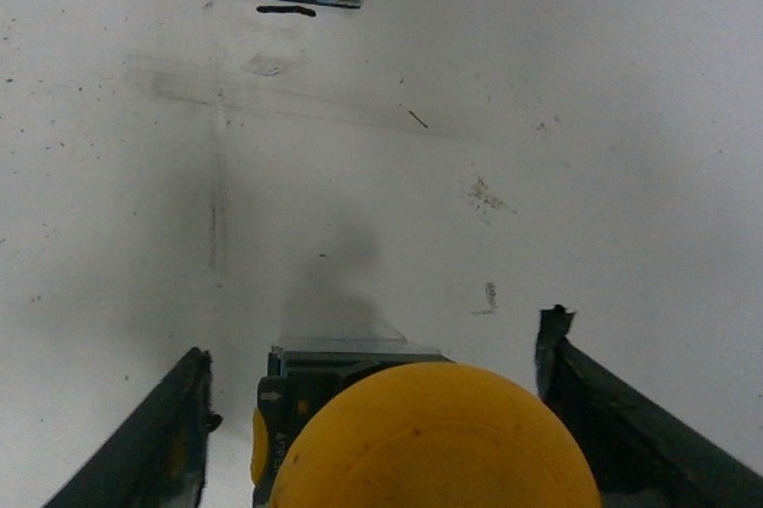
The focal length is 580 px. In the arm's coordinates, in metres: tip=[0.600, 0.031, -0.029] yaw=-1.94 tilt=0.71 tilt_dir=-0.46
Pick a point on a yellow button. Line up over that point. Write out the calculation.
Yellow button: at (434, 463)
Spot straight below the gripper: (346, 352)
Offset right in the image ≈ 0.003 m
Offset up in the image ≈ -0.011 m
Image right, in the arm's axes = (cos(yaw), sin(yaw)) = (cos(-1.94), sin(-1.94)) = (-0.361, -0.933)
Image up, in the arm's axes = (-sin(yaw), cos(yaw)) = (0.933, -0.361)
Move = offset right * image right + offset up * image up = 0.003 * (-0.361, -0.933) + (-0.011) * (0.933, -0.361) = (-0.011, 0.001) m
Target = tip + move = (0.600, 0.031) + (-0.011, 0.001) = (0.589, 0.032) m
Length of the move = sqrt((-0.011)^2 + 0.001^2) = 0.011 m
Lined up to begin with (within 0.02 m)? 0.011 < 0.02, so yes
